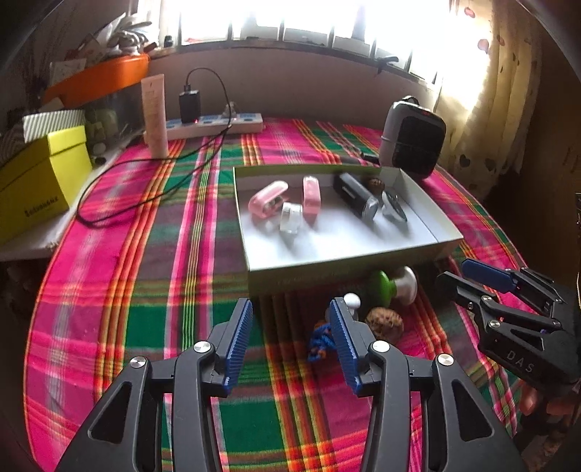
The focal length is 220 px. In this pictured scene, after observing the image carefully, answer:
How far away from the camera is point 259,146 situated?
361 millimetres

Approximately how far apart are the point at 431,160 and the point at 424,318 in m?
0.296

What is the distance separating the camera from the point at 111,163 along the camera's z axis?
1.019 ft

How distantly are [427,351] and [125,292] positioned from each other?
267mm

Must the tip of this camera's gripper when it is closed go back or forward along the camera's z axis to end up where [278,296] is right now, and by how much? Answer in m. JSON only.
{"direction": "forward", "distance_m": 0.044}

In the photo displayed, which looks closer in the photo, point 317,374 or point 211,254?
point 317,374

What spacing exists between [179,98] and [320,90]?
0.386 m

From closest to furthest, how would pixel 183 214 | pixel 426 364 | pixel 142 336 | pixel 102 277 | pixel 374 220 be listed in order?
pixel 426 364, pixel 142 336, pixel 102 277, pixel 183 214, pixel 374 220

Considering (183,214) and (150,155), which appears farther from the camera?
(150,155)

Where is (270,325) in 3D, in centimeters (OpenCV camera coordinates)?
(-1.5, 5.9, 15.9)

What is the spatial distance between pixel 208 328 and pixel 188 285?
0.043 meters

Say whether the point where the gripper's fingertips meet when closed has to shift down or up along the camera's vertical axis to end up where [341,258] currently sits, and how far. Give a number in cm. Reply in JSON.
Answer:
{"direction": "up", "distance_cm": 2.6}

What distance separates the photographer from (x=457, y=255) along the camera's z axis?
0.771 feet

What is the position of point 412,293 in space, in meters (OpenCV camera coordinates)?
(0.098, 0.038, 0.159)

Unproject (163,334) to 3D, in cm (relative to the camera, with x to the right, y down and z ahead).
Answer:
(-9.5, 6.6, 14.0)

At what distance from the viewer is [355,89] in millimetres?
524

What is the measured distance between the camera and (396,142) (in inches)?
12.09

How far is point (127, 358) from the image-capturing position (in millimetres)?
120

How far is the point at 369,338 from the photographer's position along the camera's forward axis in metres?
0.082

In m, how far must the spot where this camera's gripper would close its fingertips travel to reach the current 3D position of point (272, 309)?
0.042

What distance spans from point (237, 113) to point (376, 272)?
470mm

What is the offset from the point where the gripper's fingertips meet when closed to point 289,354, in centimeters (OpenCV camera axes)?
(-0.1, 4.1, 1.4)

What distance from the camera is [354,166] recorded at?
27.3 centimetres

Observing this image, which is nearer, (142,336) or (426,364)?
(426,364)

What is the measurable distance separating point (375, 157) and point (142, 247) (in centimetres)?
39.9

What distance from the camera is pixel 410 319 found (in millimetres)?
171

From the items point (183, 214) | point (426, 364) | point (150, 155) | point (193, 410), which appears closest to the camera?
point (193, 410)
